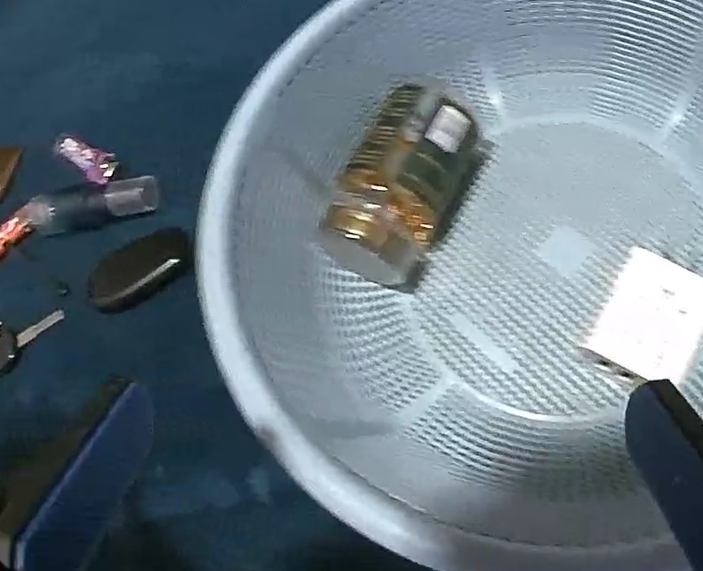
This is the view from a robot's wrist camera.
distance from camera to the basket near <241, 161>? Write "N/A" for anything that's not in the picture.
About 21.1 cm.
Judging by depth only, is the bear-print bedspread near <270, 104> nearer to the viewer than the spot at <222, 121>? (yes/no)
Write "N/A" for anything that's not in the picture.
N/A
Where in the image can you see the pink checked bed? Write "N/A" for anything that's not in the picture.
N/A
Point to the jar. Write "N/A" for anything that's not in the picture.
<403, 184>
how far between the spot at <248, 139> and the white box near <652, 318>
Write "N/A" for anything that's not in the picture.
About 16.8 cm.
